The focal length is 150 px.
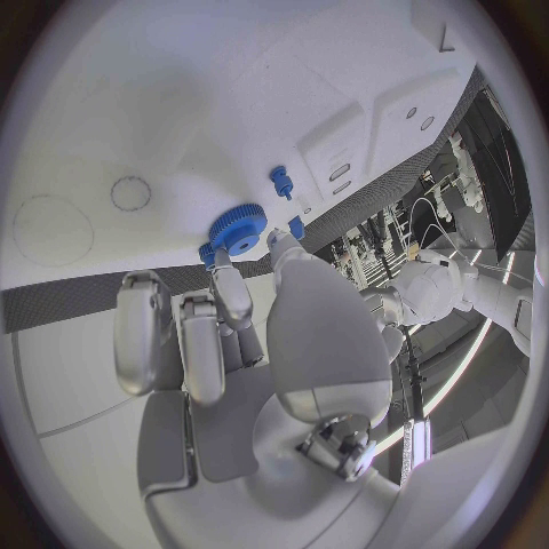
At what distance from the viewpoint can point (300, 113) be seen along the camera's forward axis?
0.071 meters

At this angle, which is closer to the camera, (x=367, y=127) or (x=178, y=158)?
(x=178, y=158)

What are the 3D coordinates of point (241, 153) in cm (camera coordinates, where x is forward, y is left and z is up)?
(8.3, 1.7, 6.0)

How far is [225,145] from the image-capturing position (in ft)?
0.239

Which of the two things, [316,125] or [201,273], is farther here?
[201,273]

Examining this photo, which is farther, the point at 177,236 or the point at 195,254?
the point at 195,254

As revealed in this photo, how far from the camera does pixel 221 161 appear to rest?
8.2 centimetres

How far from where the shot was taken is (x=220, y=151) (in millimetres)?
74

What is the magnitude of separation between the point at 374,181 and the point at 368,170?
7.5cm

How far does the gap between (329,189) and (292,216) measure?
2.49 inches

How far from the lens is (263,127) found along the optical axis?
72mm

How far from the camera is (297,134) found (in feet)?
0.281

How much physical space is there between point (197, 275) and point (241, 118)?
0.222 metres

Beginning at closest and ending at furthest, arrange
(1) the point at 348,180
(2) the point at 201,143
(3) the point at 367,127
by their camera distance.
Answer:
1. (2) the point at 201,143
2. (3) the point at 367,127
3. (1) the point at 348,180

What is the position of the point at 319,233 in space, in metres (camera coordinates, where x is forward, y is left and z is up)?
(0.394, -0.134, 0.088)

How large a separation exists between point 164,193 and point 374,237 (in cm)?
82.4

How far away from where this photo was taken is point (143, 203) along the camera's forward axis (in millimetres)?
72

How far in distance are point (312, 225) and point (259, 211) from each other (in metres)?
0.190

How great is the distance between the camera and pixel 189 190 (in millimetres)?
88

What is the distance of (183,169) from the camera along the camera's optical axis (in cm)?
7.2

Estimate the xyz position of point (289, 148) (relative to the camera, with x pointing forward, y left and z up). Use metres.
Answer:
(0.095, -0.015, 0.072)

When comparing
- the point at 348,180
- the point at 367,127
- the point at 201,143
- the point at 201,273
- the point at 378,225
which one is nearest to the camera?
the point at 201,143

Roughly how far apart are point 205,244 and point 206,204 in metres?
0.058
